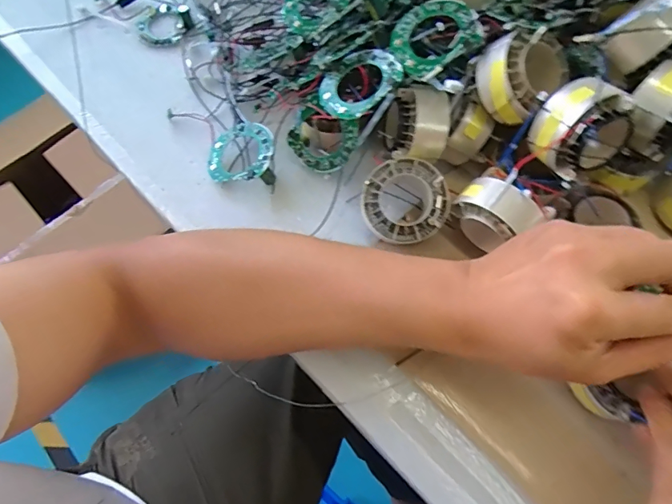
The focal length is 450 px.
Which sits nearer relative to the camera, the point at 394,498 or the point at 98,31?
the point at 98,31

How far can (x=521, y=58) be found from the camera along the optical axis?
32.4cm

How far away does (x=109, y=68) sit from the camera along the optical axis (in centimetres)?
45.9

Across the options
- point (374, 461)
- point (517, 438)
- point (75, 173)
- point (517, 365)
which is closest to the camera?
point (517, 365)

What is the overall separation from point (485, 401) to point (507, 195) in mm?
154

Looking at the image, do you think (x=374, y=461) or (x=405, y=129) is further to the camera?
(x=374, y=461)

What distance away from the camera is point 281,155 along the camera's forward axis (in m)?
0.411

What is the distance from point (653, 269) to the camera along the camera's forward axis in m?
0.232

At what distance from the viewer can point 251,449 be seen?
0.464 m

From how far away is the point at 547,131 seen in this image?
1.067 feet

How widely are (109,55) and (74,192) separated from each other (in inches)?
30.87

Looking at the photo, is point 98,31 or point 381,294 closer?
point 381,294

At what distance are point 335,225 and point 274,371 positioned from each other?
22.1 cm

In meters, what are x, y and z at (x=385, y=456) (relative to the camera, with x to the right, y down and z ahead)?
(0.036, 0.148, 0.331)

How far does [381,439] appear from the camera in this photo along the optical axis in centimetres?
33.2

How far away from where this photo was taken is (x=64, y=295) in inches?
11.28

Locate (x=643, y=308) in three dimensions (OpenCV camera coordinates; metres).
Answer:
(0.151, 0.027, 0.229)

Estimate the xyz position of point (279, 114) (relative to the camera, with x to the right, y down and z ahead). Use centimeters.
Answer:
(-5.4, -12.9, 41.9)

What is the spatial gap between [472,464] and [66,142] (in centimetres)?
114.9

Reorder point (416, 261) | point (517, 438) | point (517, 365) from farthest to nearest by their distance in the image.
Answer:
1. point (517, 438)
2. point (416, 261)
3. point (517, 365)

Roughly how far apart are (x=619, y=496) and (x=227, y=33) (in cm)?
51.8

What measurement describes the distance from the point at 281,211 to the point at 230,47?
18.0 cm

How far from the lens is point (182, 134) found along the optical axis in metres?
0.436
